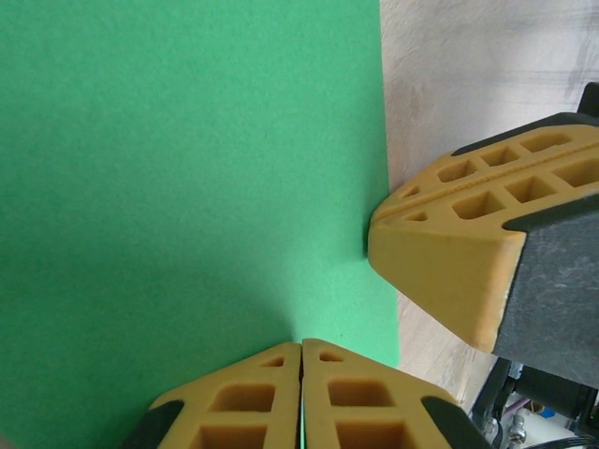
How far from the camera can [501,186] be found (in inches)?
3.58

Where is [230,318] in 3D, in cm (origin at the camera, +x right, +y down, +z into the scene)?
(-1.3, 2.0, 7.5)

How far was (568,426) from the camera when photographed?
354 millimetres

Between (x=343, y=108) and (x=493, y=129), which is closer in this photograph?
(x=343, y=108)

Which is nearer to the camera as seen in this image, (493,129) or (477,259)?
(477,259)

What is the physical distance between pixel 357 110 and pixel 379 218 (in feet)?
0.10

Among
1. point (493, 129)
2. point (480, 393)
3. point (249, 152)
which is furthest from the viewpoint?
point (480, 393)

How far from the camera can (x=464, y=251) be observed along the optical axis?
0.08 metres

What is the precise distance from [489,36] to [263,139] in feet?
0.40

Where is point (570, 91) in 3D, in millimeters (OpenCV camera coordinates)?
(221, -105, 291)

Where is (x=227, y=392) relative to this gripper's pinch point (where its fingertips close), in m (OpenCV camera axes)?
(-0.014, -0.001, -0.023)

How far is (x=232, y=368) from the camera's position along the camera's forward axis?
0.250 ft

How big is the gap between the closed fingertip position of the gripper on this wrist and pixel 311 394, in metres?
0.03

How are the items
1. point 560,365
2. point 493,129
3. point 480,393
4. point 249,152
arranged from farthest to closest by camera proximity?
1. point 480,393
2. point 493,129
3. point 560,365
4. point 249,152

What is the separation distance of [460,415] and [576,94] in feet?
1.21

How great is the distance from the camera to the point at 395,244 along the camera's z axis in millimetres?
97

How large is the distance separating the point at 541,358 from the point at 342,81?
84mm

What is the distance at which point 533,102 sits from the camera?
0.703 feet

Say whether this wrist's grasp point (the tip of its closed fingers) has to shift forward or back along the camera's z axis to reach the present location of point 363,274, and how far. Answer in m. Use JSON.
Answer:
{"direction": "forward", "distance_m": 0.019}

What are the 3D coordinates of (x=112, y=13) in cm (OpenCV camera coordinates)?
(-2.3, -2.6, 4.5)

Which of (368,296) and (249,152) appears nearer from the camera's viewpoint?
(249,152)

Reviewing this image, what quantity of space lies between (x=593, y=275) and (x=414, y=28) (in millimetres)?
75

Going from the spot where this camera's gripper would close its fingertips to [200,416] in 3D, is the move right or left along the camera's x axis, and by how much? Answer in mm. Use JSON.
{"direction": "left", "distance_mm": 16}

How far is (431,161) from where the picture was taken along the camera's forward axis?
0.13 metres

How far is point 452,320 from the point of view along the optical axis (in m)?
0.09

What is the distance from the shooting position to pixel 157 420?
0.06 meters
